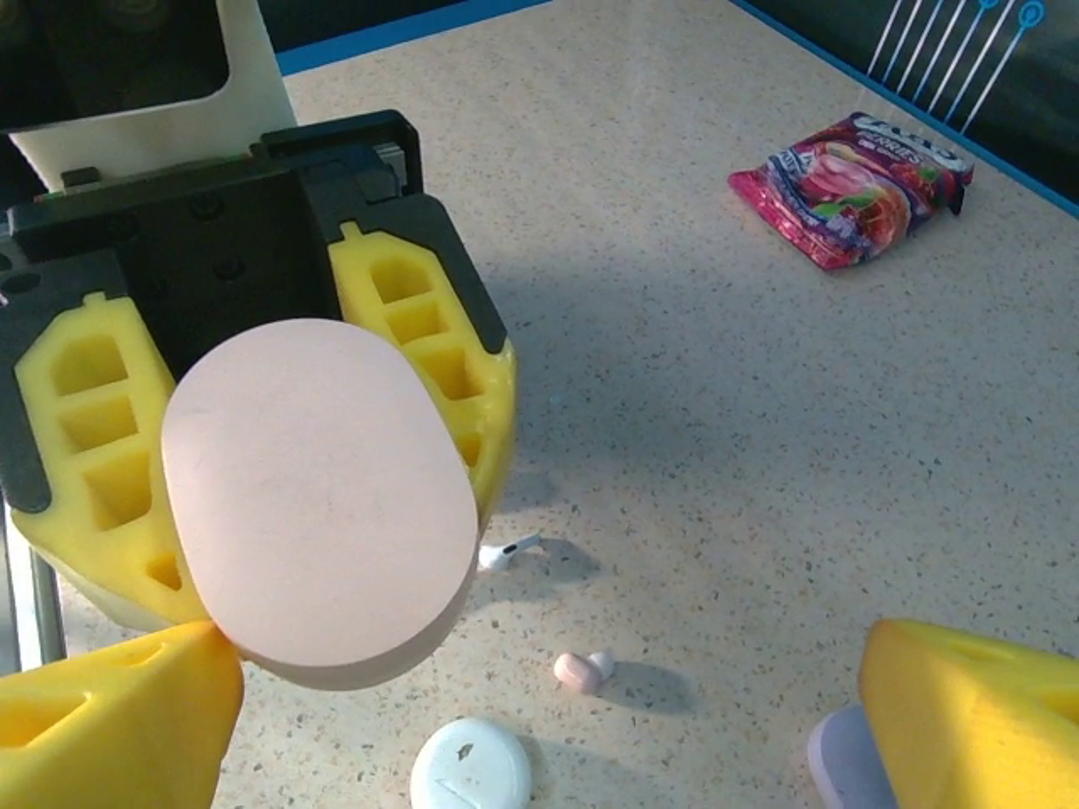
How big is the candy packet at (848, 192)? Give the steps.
Actual size ≈ 12.8 cm
Opposite edges: (777, 228), (938, 148)
Size in pixels = √((938 − 777)² + (228 − 148)²) = 180 px
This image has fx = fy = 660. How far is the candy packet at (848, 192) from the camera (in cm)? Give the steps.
Distance = focal length × actual size / size in pixels = 660 × 12.8 / 180 = 46.9 cm
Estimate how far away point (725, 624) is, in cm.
32.1
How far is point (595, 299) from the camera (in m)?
0.45
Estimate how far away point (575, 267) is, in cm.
46.5
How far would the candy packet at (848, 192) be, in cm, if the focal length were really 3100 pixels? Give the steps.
Distance = focal length × actual size / size in pixels = 3100 × 12.8 / 180 = 220.4 cm
